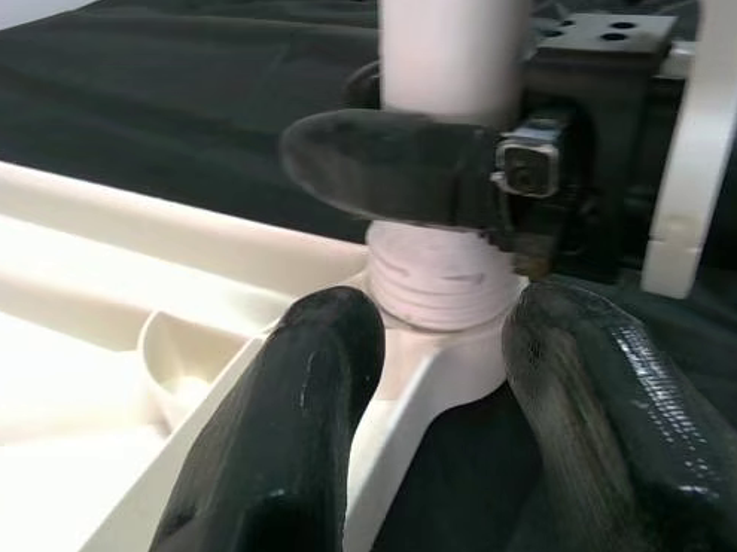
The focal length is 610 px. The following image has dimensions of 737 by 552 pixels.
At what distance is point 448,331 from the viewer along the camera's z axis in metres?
0.18

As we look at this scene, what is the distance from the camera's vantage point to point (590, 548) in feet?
0.21

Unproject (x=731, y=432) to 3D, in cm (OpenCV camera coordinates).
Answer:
(3.8, 1.6, 6.2)

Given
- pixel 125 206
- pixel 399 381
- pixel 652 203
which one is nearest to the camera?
pixel 652 203

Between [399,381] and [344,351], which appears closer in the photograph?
[344,351]

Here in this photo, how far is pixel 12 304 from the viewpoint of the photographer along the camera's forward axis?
240mm

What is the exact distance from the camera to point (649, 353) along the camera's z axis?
2.73 inches

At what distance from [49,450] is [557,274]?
16.1 centimetres

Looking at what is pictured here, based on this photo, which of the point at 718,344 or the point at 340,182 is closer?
the point at 340,182

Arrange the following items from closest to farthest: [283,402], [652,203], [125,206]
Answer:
1. [283,402]
2. [652,203]
3. [125,206]

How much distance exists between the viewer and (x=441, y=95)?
14.5cm

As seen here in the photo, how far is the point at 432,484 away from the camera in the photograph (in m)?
0.19

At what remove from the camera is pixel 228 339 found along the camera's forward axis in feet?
0.67

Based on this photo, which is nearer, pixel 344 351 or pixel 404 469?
pixel 344 351

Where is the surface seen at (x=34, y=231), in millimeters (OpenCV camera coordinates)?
(-138, -18, 256)

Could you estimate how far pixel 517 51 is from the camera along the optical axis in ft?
0.46

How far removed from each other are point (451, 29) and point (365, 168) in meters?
0.04

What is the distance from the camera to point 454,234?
0.518ft

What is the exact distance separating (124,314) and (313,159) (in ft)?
0.37

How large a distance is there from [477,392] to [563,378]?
0.13 meters

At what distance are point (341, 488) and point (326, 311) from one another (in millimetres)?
27

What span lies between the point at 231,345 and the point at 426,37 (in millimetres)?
116

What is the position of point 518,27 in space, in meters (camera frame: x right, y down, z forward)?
(0.035, -0.057, 0.139)
